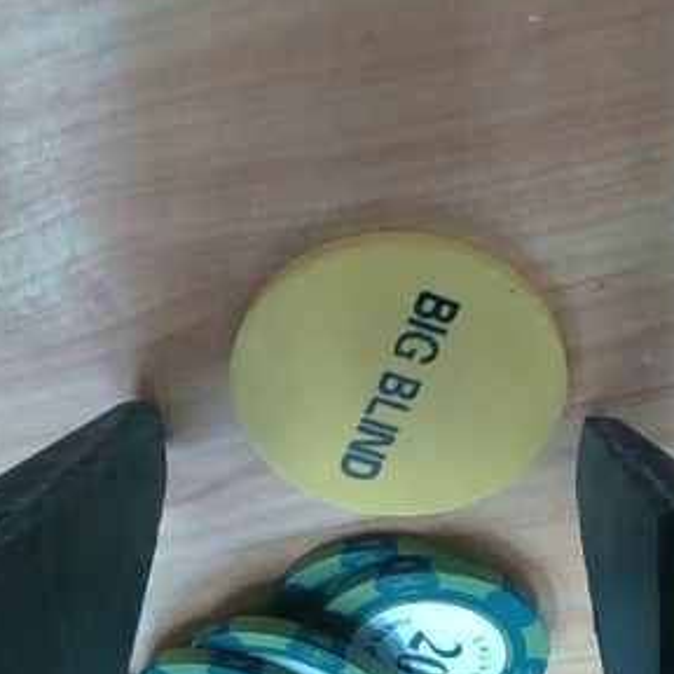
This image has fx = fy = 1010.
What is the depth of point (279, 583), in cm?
16.6
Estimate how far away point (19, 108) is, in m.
0.124
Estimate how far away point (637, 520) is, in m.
0.107
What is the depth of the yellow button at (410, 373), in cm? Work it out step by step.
True size ~ 4.7 cm
Edge pixels: (230, 373), (567, 373)
Apparent size = 567 - 230 = 337 px
Depth = focal length * true size / apparent size = 1010 * 4.7 / 337 = 14.1 cm
